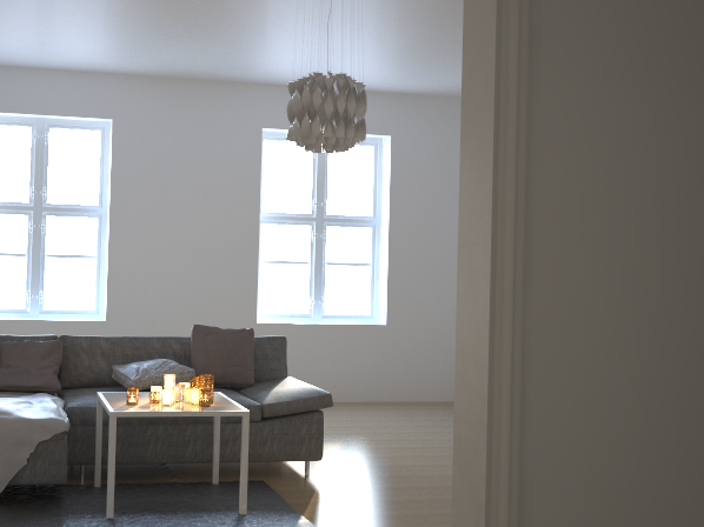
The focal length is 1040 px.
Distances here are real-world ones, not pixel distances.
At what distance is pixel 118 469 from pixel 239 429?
2.50ft

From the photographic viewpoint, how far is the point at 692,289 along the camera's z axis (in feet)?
6.80

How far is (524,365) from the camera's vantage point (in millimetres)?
1957

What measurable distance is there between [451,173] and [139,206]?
289 centimetres

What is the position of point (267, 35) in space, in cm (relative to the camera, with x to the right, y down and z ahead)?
(-58, -157, 713)

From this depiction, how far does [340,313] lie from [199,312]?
1.39 metres

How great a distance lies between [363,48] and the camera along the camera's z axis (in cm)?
753

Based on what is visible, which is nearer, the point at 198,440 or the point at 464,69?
the point at 464,69

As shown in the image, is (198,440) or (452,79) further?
(452,79)

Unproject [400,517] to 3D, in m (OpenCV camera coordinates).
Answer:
(0.23, 1.24, 5.20)

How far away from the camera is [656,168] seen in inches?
80.5

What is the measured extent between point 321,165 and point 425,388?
2239 millimetres

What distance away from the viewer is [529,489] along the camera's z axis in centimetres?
196

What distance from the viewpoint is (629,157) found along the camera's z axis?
2026mm

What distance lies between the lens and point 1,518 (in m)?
4.76

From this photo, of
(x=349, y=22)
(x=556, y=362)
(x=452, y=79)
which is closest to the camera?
(x=556, y=362)

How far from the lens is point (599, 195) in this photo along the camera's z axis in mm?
2005

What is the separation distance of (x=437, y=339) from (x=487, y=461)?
7735 mm

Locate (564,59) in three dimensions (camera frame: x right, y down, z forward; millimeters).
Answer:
(395, -382, 1980)

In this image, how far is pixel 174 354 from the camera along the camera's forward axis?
21.5 ft

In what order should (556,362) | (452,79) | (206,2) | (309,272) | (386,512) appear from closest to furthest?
(556,362), (386,512), (206,2), (452,79), (309,272)

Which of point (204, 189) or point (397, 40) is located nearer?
point (397, 40)

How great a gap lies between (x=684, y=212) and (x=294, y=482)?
4140 millimetres
